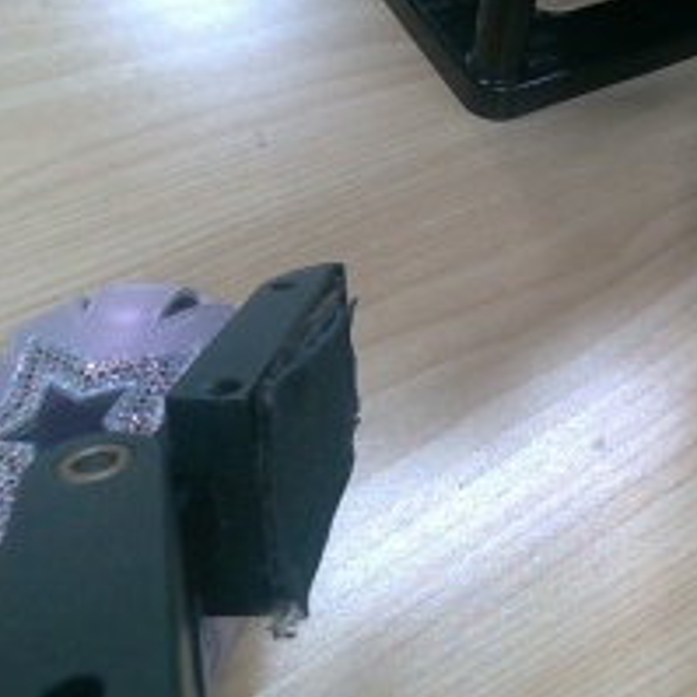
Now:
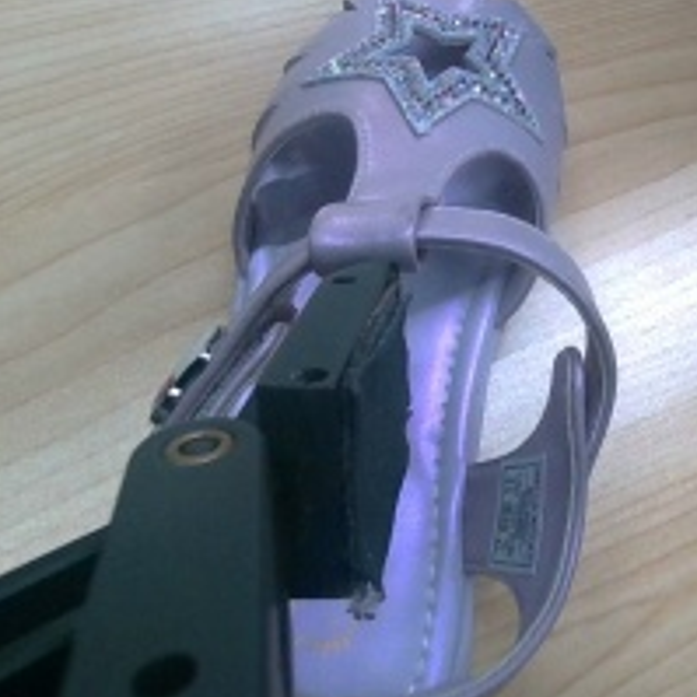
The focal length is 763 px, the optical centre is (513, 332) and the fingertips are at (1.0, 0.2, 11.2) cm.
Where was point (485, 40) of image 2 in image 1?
[133, 392]
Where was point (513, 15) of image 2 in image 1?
[187, 338]
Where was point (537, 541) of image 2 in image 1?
out of view
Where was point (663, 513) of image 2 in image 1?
out of view
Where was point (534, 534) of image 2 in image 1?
out of view
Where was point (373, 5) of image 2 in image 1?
[19, 353]
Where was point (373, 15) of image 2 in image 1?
[12, 372]
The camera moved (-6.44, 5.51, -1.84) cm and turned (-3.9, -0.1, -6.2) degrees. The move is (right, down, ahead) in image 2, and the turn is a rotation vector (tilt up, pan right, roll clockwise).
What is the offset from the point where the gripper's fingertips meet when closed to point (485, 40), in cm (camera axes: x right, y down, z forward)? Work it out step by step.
Match in image 1: (133, 392)
Lens distortion: small
Corrected for the turn = (133, 392) rotated by (3.9, 0.1, 6.2) degrees = (134, 299)
Shift in x = 134 - 485 = -351 px
Pixels from centre = 134 - 513 = -379 px
Depth = (focal length * move right - pixels from centre * move ahead) / shift = (763 * (-6.44) - (-379) * (-1.84)) / (-351) = (-4913.72 - 697.36) / (-351) = -5611.08 / (-351) = 16.0 cm
Right of the camera = (x - centre x) * depth / focal length = (485 - 513) * 16.0 / 763 = -0.6 cm
Down from the camera = (y - centre y) * depth / focal length = (40 - 332) * 16.0 / 763 = -6.1 cm
From the fingertips = (right, down, depth) - fingertips = (-0.6, -6.1, 16.0) - (1.0, 0.2, 11.2) = (-1.6, -6.3, 4.8) cm
Would the fingertips close on that exact spot? no
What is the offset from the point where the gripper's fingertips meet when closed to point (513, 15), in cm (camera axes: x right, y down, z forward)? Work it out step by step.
Match in image 1: (187, 338)
Lens distortion: small
Corrected for the turn = (187, 338) rotated by (3.9, 0.1, 6.2) degrees = (192, 251)
Shift in x = 192 - 513 = -321 px
Pixels from centre = 192 - 513 = -321 px
Depth = (focal length * move right - pixels from centre * move ahead) / shift = (763 * (-6.44) - (-321) * (-1.84)) / (-321) = (-4913.72 - 590.64) / (-321) = -5504.36 / (-321) = 17.1 cm
Right of the camera = (x - centre x) * depth / focal length = (513 - 513) * 17.1 / 763 = 0.0 cm
Down from the camera = (y - centre y) * depth / focal length = (15 - 332) * 17.1 / 763 = -7.1 cm
From the fingertips = (right, down, depth) - fingertips = (0.0, -7.1, 17.1) - (1.0, 0.2, 11.2) = (-1.0, -7.3, 5.9) cm
Would the fingertips close on that exact spot? no
